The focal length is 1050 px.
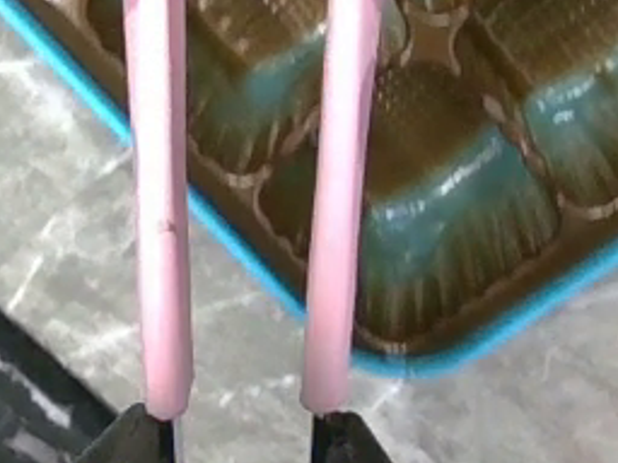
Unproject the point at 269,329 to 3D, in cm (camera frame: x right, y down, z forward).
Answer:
(-1.0, 2.4, 25.2)

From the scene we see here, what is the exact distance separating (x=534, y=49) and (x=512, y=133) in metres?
0.024

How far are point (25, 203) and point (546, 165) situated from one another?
0.395ft

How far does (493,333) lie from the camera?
18.4 centimetres

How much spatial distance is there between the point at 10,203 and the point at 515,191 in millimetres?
116

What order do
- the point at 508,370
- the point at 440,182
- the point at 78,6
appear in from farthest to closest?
1. the point at 508,370
2. the point at 440,182
3. the point at 78,6

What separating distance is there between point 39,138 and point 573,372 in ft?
0.449

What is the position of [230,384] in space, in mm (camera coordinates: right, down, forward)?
(-20, 38, 259)

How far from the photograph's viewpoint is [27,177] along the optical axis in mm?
240

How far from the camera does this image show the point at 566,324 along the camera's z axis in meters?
0.247

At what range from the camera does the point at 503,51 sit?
0.218m

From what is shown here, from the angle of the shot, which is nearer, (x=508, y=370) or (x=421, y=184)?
(x=421, y=184)

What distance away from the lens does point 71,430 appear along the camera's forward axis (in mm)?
266

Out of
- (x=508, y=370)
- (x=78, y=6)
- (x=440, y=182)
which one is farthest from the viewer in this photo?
(x=508, y=370)

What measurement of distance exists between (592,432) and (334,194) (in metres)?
0.162

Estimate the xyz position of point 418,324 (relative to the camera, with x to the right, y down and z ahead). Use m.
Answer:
(0.020, 0.018, 0.196)

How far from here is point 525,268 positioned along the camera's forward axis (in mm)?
186

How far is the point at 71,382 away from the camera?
0.262m

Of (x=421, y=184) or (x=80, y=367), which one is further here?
(x=80, y=367)

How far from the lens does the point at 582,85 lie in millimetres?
219

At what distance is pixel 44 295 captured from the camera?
0.827 ft

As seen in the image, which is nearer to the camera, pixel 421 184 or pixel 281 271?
pixel 281 271
